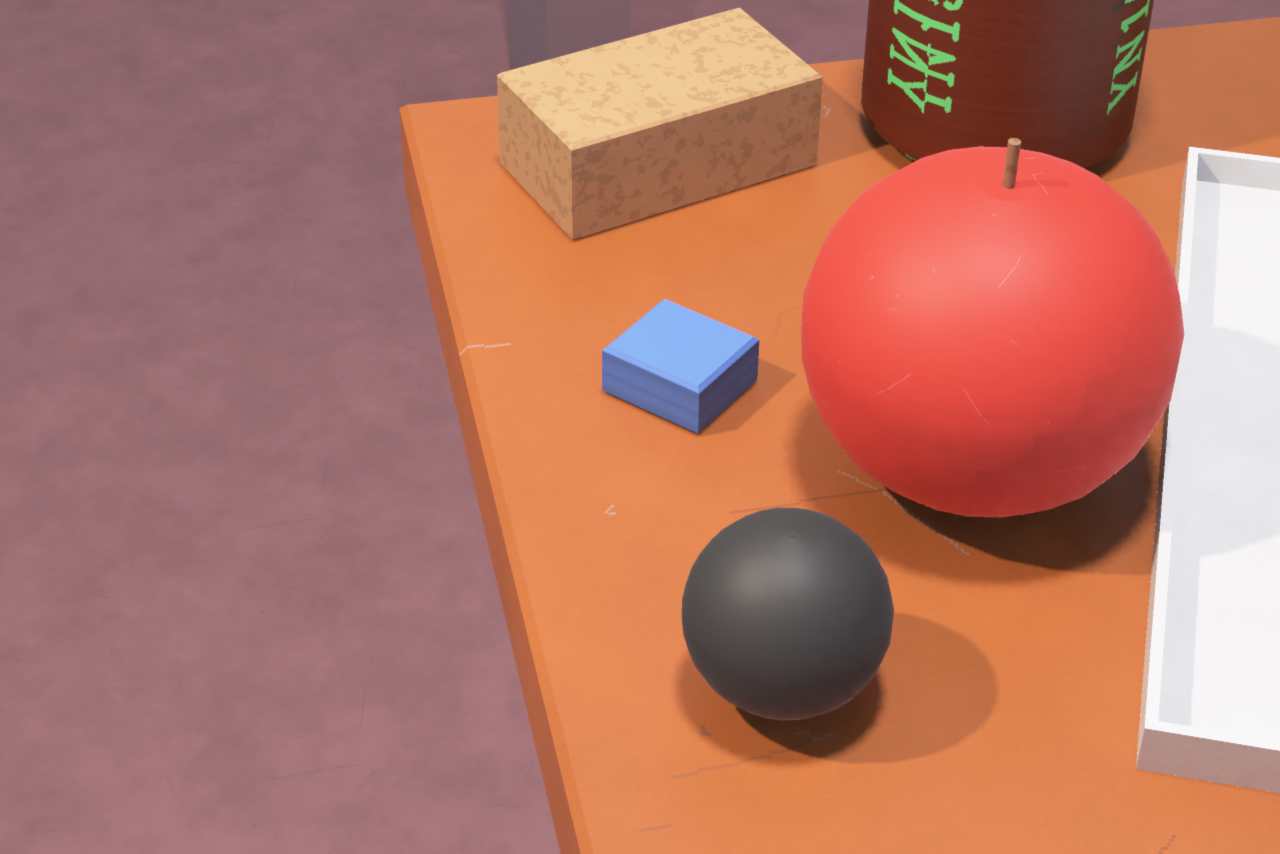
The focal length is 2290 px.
The image puts the point at (736, 513) at a depth of four hundred eighty-three millimetres.
The real-world distance between the block at (680, 365) and the point at (649, 19) is approximately two thousand eighty-one millimetres.
From the lens, the point at (835, 409) is about four hundred sixty millimetres away.
The z-distance from the camera to the box at (658, 121) is five hundred fifty-two millimetres.
The depth of the point at (649, 19) is two thousand five hundred thirty-five millimetres.
Between the ball at (787, 613) and the block at (680, 365), the more distant from the lens is the block.
